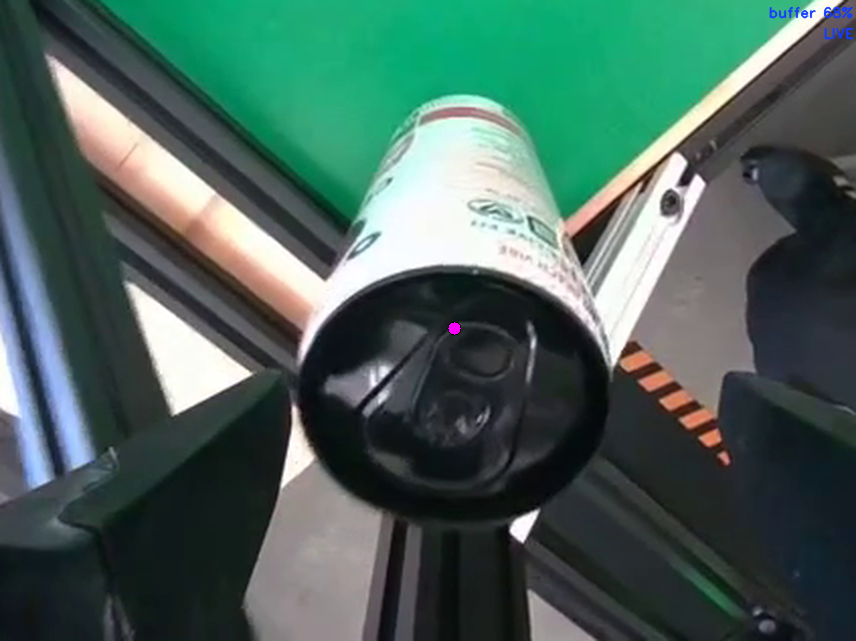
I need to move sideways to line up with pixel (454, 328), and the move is 1 centimetre left.
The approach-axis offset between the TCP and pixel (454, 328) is 1 centimetre.
